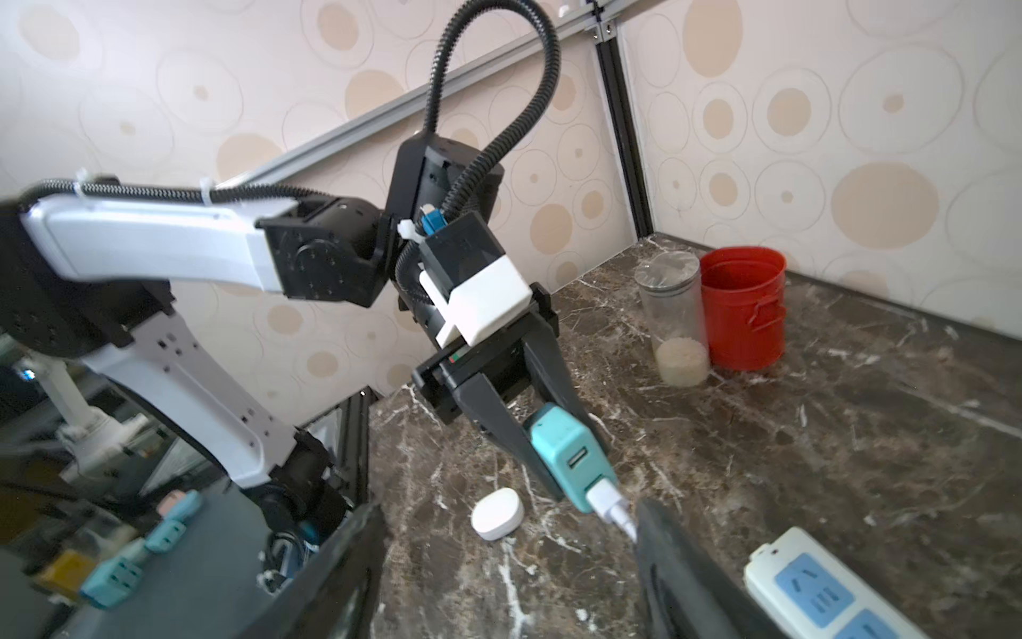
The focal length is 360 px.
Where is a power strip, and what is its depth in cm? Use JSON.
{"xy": [814, 597], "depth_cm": 25.1}
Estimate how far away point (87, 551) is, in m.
0.62
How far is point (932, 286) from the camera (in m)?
0.42
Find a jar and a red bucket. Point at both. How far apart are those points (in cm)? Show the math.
Jar: at (665, 276), depth ≈ 39.6 cm
Red bucket: at (743, 271), depth ≈ 45.3 cm
Offset across the image ≈ 12.4 cm
Depth offset = 45.3 - 39.6 = 5.7 cm
Straight-line distance = √(offset across the image² + depth offset²) = √(12.4² + 5.7²) = 13.6 cm
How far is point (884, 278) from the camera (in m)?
0.47
